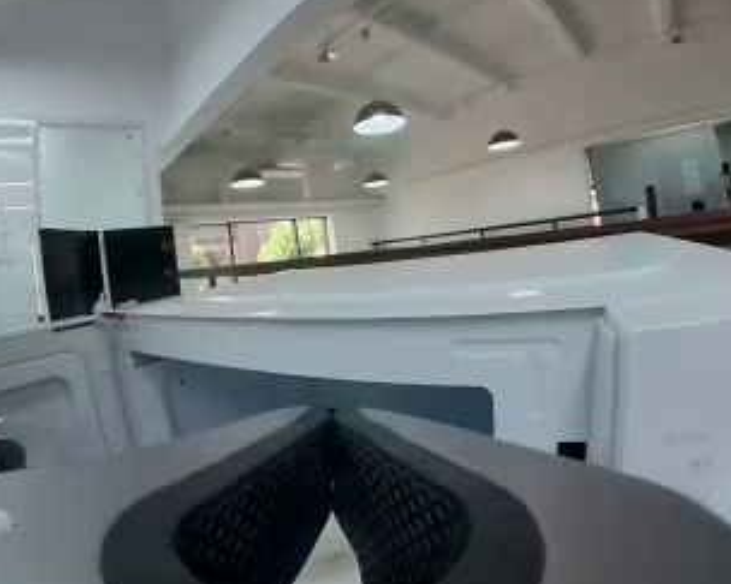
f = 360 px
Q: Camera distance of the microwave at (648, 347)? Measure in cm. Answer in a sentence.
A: The microwave at (648, 347) sits 10.1 cm from the camera.
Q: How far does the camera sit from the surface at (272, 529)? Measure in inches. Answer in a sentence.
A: Along the camera's viewing axis, the surface at (272, 529) is 3.4 in out.
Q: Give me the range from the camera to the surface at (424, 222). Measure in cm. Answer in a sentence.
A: Looking through the camera, the surface at (424, 222) is about 519.4 cm away.
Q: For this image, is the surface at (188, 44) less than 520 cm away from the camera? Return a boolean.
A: true
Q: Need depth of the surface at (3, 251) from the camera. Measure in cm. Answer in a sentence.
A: Measured from the camera, the surface at (3, 251) is 209.1 cm away.
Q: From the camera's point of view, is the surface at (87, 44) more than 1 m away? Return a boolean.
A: true
